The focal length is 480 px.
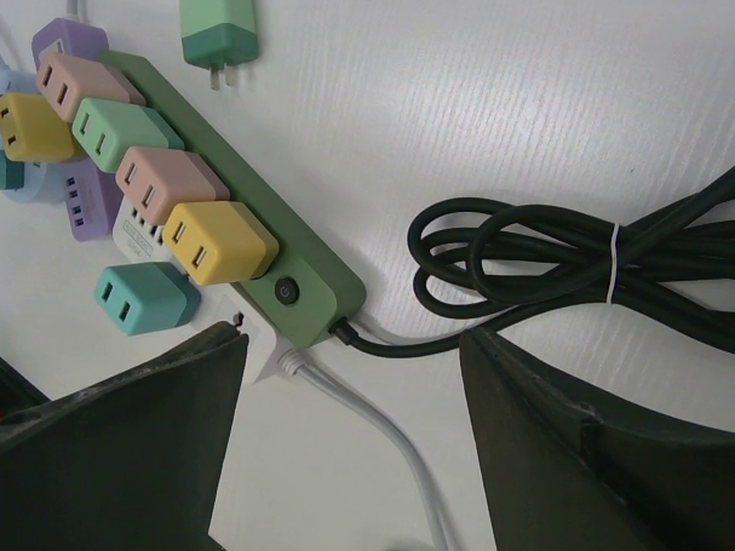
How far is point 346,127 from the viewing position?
0.265 m

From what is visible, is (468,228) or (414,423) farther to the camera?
(414,423)

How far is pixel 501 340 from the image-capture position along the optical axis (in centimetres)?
12.3

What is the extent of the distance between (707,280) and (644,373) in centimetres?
4.8

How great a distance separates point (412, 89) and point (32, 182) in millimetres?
329

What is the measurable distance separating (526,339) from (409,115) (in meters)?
0.128

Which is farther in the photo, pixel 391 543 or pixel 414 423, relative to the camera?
pixel 391 543

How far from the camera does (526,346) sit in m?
0.235

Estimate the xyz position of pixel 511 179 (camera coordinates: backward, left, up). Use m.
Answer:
(-0.226, -0.068, 0.045)

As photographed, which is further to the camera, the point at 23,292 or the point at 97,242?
the point at 23,292

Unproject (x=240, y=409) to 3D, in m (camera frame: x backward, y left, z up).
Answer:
(-0.342, 0.092, -0.097)

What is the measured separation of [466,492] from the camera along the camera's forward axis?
264 mm

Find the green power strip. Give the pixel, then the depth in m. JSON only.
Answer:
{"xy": [302, 257], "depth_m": 0.259}

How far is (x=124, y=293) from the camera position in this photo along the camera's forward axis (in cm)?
26.6

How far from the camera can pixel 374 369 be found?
280 mm

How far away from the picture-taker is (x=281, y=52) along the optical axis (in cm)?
27.8

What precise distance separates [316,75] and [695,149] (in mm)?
190

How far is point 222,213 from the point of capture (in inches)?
9.63

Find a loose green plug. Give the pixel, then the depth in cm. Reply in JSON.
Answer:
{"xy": [217, 21], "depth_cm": 26.3}
